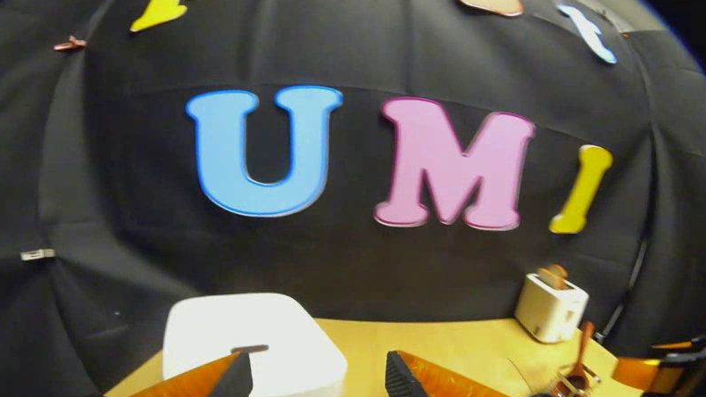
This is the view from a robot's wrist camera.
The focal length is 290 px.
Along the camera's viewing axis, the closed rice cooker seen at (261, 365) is twenty-six centimetres out.
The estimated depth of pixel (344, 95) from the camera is fifty-five centimetres.
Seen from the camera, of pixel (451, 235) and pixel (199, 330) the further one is pixel (451, 235).
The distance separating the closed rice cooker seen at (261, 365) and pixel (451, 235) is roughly fifty-one centimetres.
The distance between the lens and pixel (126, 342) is fifty-five centimetres.
